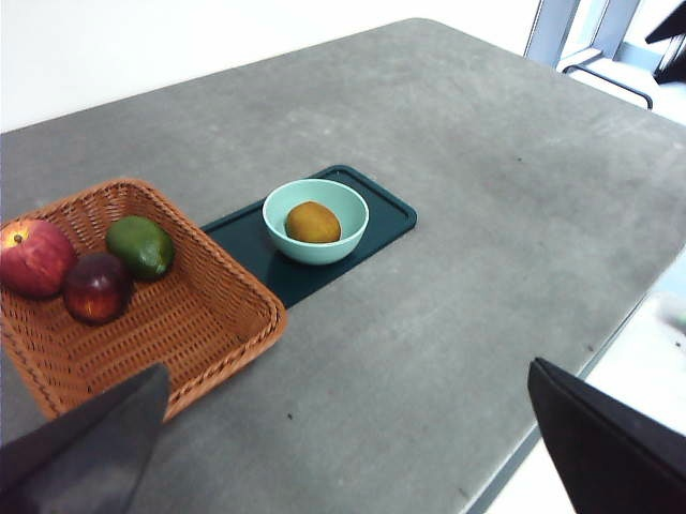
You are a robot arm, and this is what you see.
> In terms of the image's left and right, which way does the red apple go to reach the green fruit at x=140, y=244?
right
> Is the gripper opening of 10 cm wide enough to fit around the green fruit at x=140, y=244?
Yes.
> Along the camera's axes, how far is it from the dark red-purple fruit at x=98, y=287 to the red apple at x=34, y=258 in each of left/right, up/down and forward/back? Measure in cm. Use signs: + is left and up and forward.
[6.1, 2.6, 0.5]
